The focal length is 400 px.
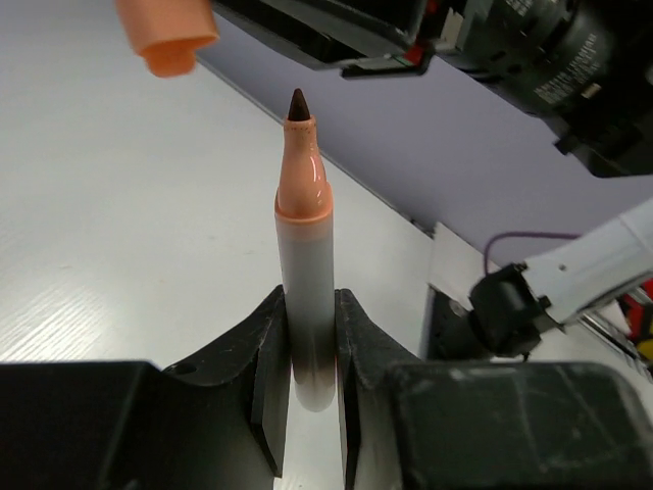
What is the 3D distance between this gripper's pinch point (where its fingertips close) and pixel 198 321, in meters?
0.237

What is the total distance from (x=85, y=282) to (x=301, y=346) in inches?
10.91

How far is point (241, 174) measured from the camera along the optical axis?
51.6 cm

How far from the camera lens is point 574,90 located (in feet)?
0.614

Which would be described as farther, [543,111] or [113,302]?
[113,302]

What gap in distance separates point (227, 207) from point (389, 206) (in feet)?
1.047

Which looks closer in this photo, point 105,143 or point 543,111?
point 543,111

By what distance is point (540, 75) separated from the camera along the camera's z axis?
17.4 cm

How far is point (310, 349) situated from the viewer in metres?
0.118

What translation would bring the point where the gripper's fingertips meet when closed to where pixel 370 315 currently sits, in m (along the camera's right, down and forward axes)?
(0.056, 0.063, 0.336)

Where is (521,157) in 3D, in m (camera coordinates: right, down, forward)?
(0.312, -0.151, 0.644)

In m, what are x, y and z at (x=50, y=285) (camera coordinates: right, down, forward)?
(-0.214, 0.026, 0.303)

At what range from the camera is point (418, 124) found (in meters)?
0.658

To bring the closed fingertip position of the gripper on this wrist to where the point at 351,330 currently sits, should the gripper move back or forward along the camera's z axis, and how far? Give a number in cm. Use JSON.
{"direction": "back", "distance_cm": 5.1}

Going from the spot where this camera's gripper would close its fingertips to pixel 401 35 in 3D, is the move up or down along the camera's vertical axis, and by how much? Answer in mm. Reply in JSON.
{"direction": "up", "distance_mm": 78}

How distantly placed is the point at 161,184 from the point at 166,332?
0.177m

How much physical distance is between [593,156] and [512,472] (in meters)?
0.231

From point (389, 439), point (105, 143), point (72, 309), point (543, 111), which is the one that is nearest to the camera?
point (389, 439)

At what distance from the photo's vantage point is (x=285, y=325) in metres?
0.103

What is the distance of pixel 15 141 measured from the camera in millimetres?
363

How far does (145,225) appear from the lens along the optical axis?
38.6 centimetres

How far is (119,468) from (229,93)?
668mm

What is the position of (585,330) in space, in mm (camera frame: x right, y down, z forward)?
(523, 162, 808)

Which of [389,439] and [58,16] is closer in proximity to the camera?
[389,439]

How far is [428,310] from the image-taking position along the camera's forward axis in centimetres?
55.9

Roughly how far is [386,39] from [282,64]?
609 mm

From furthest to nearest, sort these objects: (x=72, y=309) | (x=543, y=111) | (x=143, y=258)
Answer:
(x=143, y=258)
(x=72, y=309)
(x=543, y=111)
